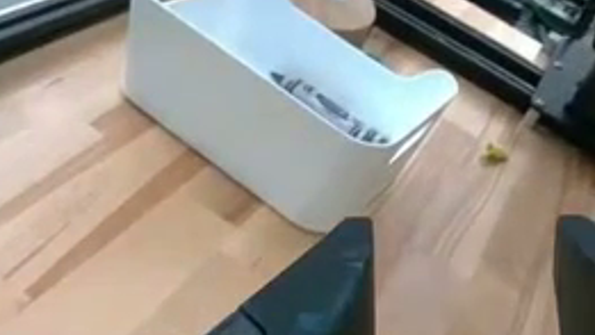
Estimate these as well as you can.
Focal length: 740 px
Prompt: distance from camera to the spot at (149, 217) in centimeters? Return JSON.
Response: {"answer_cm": 43.2}

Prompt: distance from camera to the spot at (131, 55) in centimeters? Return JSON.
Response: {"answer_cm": 48.0}

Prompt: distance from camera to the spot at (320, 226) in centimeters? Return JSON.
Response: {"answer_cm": 46.3}

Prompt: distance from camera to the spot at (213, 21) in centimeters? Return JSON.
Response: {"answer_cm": 55.1}

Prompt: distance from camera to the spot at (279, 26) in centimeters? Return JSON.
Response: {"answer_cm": 56.0}

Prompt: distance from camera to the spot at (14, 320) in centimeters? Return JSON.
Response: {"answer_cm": 36.1}

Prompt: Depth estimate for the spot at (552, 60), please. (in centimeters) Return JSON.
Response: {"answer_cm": 74.9}

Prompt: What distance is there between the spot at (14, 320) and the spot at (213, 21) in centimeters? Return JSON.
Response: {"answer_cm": 26.8}

